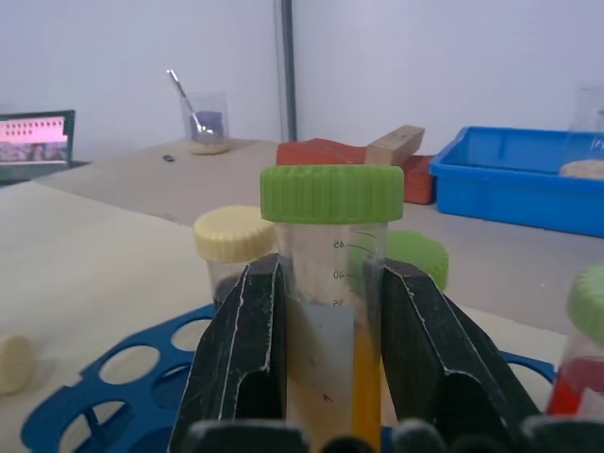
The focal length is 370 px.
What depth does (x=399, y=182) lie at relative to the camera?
77mm

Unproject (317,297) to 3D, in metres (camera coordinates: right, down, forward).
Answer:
(0.004, 0.015, 0.078)

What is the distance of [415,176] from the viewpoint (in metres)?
0.439

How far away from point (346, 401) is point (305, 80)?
948mm

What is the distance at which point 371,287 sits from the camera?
0.080 meters

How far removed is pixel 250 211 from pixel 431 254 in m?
0.077

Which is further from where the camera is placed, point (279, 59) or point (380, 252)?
point (279, 59)

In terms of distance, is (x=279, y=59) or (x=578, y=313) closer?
(x=578, y=313)

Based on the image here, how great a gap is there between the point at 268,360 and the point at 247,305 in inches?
0.58

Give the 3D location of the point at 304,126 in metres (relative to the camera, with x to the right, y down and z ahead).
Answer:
(0.017, -0.265, 0.991)

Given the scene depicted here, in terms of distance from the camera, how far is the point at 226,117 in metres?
0.742

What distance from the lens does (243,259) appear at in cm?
14.9

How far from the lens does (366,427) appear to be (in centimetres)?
8.3

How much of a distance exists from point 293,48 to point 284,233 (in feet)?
3.106

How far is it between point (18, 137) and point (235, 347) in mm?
1150

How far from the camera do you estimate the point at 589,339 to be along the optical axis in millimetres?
113

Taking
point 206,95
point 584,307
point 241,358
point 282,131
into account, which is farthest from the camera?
point 282,131

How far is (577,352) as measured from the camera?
0.390 feet

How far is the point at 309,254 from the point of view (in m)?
0.076

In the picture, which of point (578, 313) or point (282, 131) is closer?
point (578, 313)

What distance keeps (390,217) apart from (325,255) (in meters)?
0.015

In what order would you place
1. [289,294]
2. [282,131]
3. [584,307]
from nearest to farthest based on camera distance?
[289,294], [584,307], [282,131]

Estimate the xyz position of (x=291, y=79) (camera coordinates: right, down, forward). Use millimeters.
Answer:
(-17, -374, 947)
